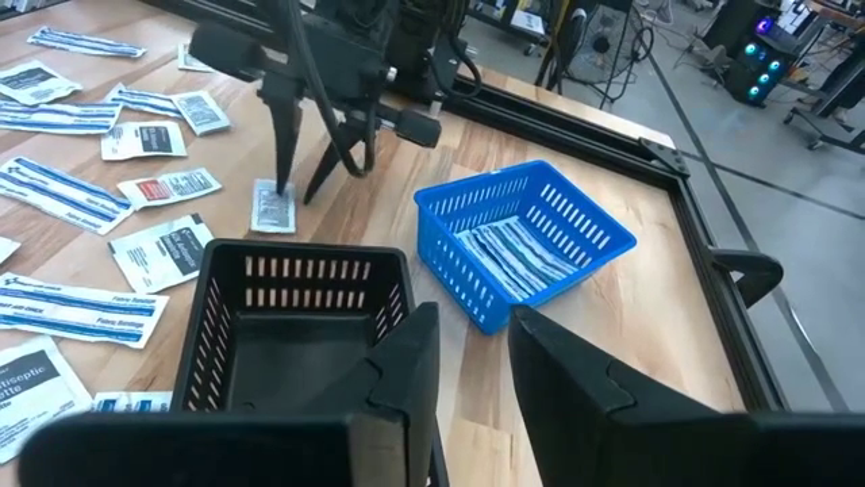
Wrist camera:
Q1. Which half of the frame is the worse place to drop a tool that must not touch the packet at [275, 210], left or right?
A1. left

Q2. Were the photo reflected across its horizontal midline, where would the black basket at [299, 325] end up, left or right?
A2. left

